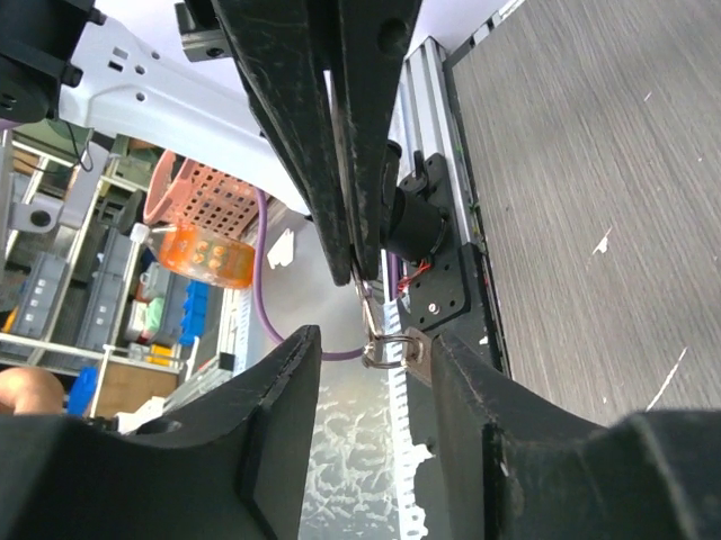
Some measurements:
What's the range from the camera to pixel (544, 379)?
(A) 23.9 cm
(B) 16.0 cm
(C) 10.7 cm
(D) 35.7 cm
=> (D)
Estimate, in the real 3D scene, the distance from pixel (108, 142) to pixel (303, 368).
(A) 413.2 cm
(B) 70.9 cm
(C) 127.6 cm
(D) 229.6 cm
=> (B)
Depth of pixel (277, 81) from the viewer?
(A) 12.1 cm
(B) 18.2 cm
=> (A)
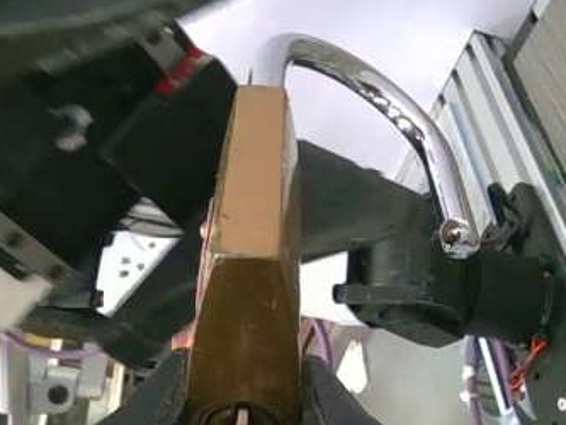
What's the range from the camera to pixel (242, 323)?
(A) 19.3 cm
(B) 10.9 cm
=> (B)
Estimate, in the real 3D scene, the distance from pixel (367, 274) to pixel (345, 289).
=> 1.7 cm.
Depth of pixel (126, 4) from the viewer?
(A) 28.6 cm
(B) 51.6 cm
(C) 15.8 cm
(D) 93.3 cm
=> (C)
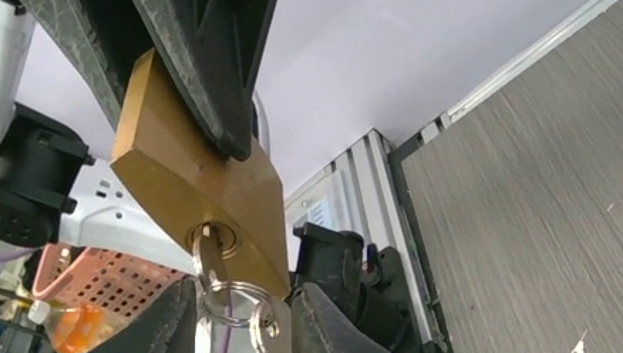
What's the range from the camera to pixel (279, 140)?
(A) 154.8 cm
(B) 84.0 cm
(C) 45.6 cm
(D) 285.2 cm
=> (B)
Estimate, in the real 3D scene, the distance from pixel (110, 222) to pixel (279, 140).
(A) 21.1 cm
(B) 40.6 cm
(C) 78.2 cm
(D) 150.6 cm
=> (B)
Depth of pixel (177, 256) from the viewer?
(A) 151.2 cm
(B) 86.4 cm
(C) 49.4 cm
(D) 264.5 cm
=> (C)
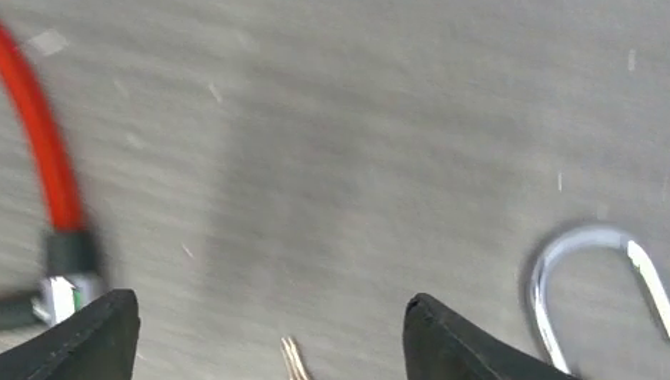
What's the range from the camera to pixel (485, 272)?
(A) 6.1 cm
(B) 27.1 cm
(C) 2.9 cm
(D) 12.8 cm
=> (B)
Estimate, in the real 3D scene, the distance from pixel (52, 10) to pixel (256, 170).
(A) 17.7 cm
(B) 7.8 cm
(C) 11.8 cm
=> (C)
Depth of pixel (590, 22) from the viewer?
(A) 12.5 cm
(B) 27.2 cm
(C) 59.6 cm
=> (B)
